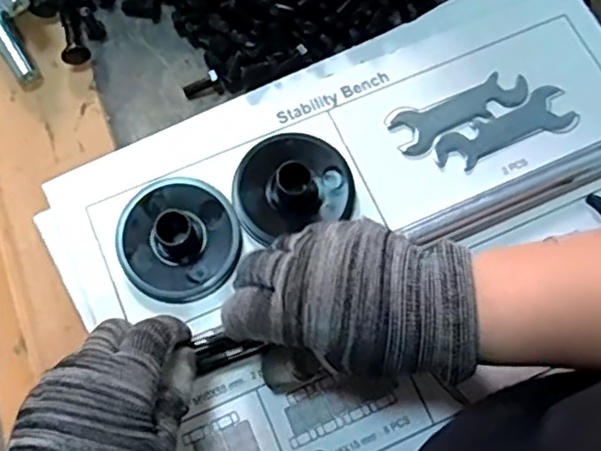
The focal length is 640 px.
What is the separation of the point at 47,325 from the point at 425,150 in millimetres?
251

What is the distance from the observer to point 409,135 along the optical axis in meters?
0.40

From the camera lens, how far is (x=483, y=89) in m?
0.41

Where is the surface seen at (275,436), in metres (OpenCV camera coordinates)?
(-0.014, 0.113, 0.352)

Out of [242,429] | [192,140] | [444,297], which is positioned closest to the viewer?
[444,297]

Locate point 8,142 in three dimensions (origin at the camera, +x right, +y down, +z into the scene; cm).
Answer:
(-18.9, -5.3, 39.9)

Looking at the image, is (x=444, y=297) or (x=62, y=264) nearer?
(x=444, y=297)

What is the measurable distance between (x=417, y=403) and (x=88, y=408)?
17.6cm

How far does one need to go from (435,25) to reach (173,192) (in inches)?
8.13

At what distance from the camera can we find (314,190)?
15.16 inches

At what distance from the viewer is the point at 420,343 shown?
0.971 ft

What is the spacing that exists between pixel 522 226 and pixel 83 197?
0.867ft

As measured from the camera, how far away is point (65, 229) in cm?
37.7

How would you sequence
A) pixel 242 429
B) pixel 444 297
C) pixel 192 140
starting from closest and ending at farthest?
pixel 444 297 → pixel 242 429 → pixel 192 140

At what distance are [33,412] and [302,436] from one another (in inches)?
5.50

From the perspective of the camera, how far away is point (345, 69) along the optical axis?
0.41 meters

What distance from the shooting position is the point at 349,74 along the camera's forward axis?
413 mm

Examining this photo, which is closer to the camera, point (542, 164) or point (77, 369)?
point (77, 369)

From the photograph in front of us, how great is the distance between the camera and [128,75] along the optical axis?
41.4 cm

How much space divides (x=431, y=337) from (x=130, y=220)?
0.19 m

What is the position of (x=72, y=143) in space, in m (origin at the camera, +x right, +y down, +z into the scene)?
(-0.147, -0.053, 0.400)

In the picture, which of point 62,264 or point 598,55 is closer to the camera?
point 62,264

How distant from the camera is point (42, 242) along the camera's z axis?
0.38 metres
